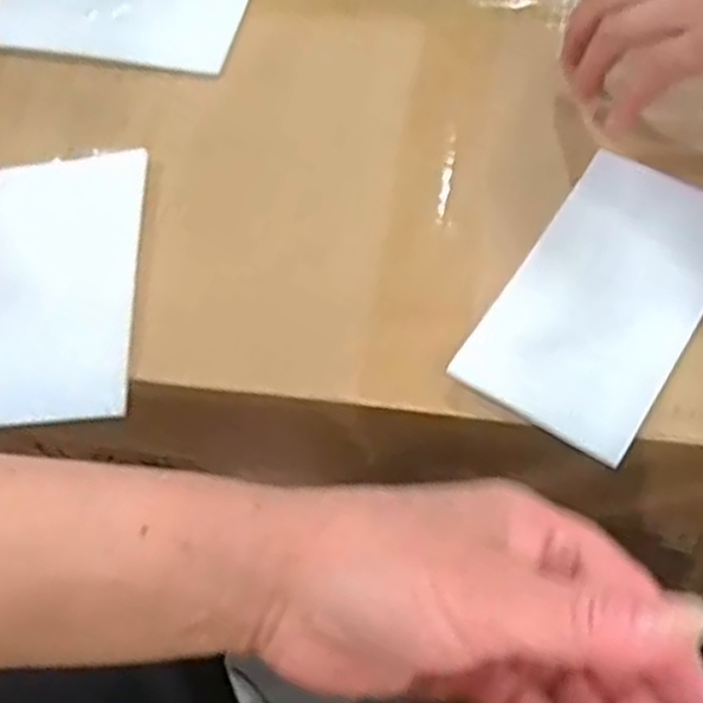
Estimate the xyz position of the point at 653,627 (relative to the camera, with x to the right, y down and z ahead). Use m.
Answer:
(0.072, 0.066, 0.210)

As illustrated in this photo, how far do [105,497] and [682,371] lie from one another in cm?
24.2

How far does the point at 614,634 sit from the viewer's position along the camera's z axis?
212 millimetres

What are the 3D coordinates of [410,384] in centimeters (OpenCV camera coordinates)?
(2.6, 1.4, 38.7)

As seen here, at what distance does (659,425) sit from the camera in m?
0.361

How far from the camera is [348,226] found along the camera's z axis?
42.9 centimetres

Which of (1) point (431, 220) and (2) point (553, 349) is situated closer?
(2) point (553, 349)

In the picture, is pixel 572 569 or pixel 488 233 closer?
pixel 572 569

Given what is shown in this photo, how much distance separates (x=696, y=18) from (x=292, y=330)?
21.9cm

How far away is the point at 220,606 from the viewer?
23.8 centimetres

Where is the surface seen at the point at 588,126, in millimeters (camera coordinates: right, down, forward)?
(120, -114, 439)

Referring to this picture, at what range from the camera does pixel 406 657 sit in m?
0.224

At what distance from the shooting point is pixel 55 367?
0.447 metres

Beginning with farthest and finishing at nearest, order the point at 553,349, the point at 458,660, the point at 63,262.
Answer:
the point at 63,262 > the point at 553,349 > the point at 458,660

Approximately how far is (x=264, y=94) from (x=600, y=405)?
0.248 m

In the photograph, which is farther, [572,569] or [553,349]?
[553,349]

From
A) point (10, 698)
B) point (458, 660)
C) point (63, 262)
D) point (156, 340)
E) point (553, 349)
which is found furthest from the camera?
point (10, 698)

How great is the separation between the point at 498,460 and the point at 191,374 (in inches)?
5.67

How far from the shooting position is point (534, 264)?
1.301ft

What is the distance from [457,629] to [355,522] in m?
0.037

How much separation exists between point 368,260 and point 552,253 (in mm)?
85

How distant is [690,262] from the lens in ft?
1.271

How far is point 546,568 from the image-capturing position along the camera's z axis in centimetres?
24.5
